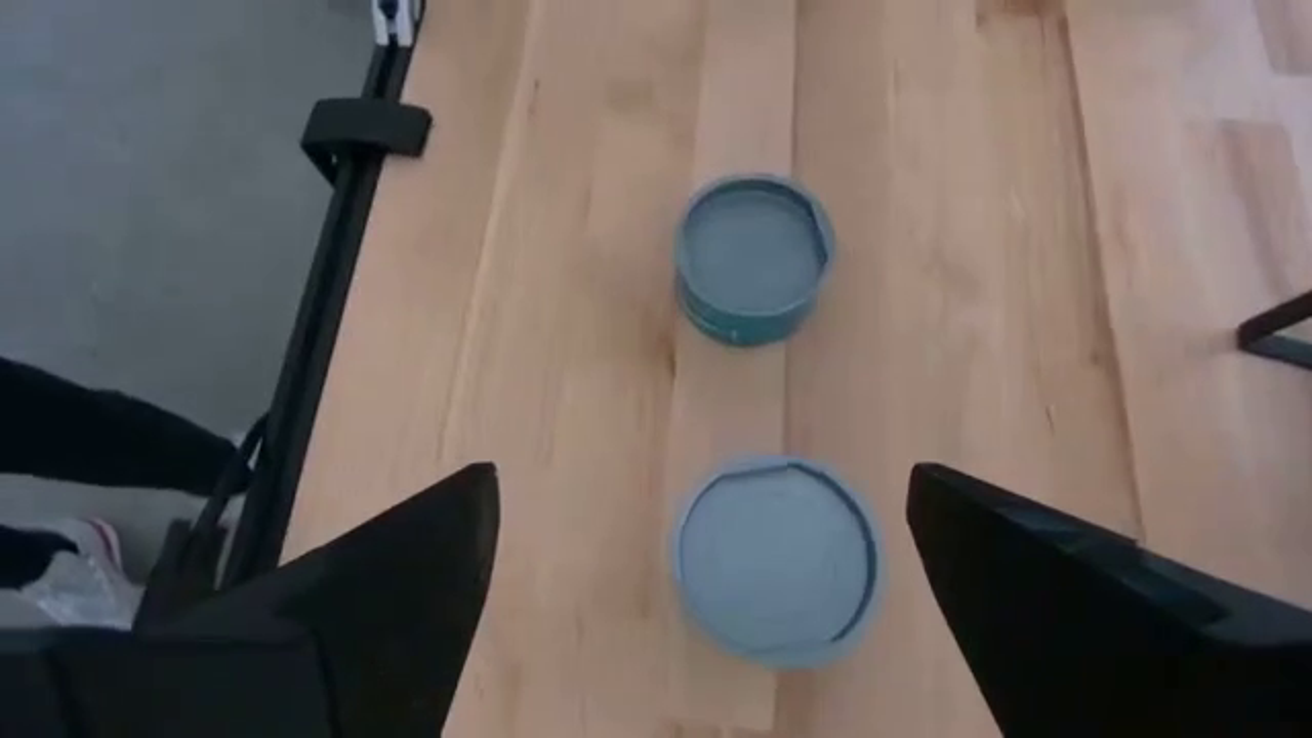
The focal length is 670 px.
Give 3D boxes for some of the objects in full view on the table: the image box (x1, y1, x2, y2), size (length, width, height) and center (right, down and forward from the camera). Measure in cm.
round teal container: [674, 174, 834, 346], [6.8, 6.1, 3.1], [3.9, -4.3, 28.0] cm

